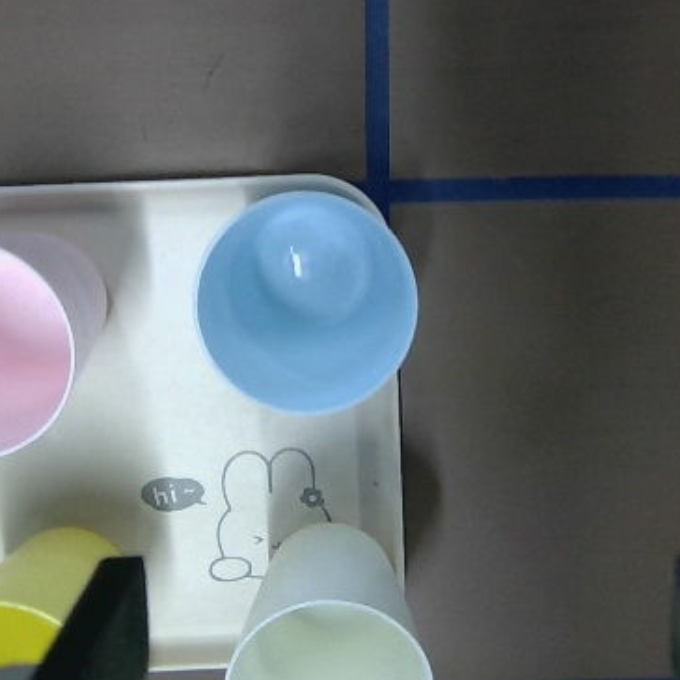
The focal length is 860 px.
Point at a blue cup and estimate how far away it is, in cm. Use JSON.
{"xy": [306, 285], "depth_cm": 37.5}
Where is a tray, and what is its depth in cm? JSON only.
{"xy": [166, 462], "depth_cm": 39.0}
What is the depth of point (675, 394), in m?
0.389
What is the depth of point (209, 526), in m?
0.396
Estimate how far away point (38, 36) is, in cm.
35.7
